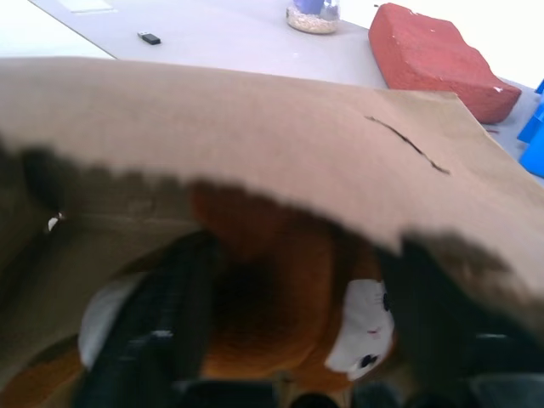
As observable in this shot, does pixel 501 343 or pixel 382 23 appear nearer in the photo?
pixel 501 343

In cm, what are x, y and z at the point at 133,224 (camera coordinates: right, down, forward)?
(-5.1, 0.8, 12.6)

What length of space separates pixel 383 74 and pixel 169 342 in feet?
1.34

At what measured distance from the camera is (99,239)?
0.409 feet

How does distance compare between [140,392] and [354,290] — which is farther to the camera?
[354,290]

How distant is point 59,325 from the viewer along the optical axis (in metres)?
0.11

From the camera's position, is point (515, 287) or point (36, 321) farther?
point (36, 321)

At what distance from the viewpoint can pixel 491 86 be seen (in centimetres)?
33.4

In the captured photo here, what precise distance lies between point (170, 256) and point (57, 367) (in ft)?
0.18

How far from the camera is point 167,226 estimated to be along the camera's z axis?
4.93 inches

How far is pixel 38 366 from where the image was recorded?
0.10 metres

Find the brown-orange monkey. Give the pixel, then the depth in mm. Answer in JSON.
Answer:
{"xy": [281, 281], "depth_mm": 98}

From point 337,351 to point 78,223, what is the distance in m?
0.10

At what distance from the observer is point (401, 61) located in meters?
0.36

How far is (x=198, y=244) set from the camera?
9.1 cm

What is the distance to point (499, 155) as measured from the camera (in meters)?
0.15

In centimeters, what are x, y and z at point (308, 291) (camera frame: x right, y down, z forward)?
(1.2, 2.5, 9.8)

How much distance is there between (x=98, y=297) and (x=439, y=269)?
83 millimetres
